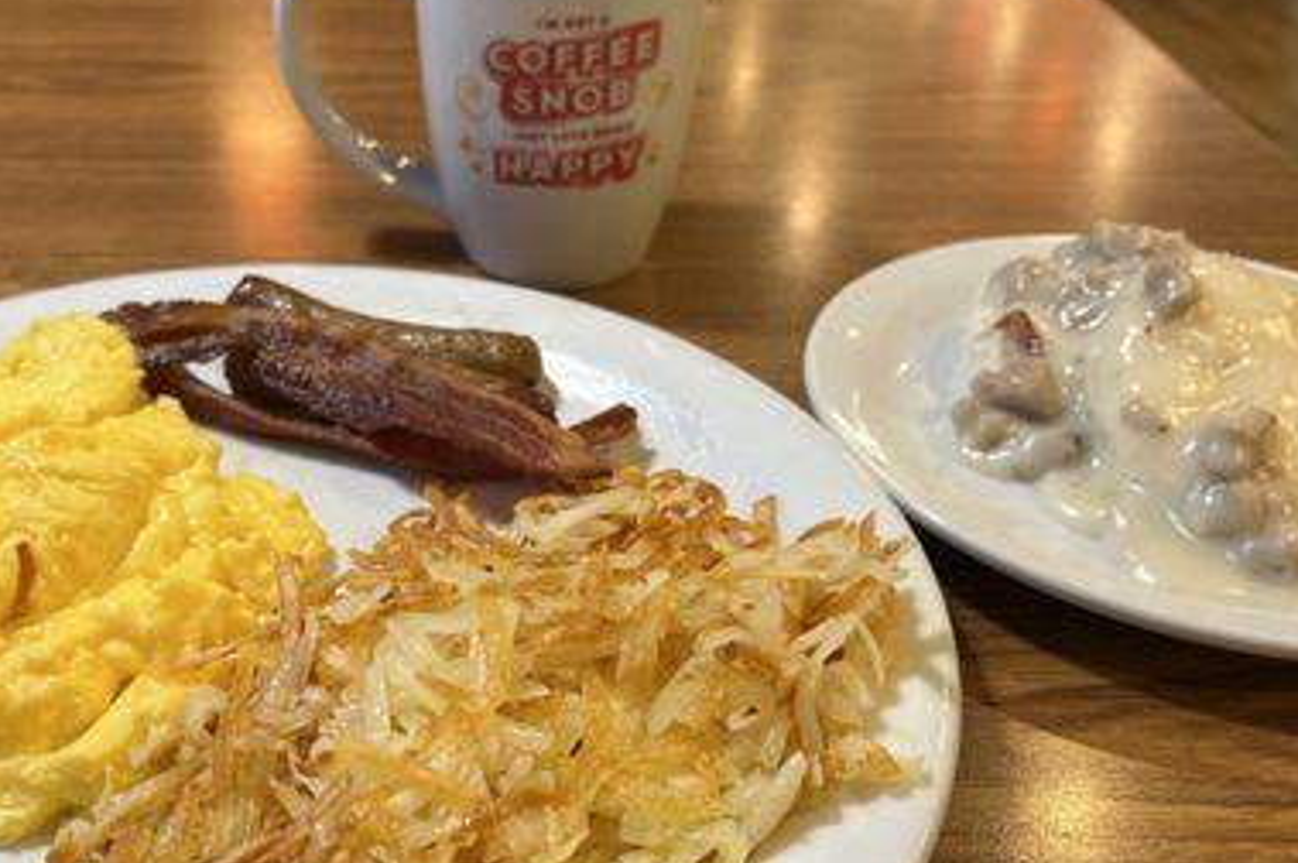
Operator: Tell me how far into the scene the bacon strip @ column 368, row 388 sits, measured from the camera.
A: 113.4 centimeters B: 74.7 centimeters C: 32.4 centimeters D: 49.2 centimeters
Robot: D
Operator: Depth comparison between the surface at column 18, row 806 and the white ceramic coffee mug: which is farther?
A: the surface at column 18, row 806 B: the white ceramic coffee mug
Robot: B
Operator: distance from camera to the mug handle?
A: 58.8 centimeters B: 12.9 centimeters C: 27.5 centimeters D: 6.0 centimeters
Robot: A
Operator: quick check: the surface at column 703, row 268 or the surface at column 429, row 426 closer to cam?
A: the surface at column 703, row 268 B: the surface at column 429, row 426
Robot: B
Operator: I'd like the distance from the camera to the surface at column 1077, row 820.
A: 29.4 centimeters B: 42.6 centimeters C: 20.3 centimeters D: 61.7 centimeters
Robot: B
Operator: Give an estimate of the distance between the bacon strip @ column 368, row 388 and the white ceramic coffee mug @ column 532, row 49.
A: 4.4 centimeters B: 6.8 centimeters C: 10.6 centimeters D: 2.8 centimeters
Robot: C
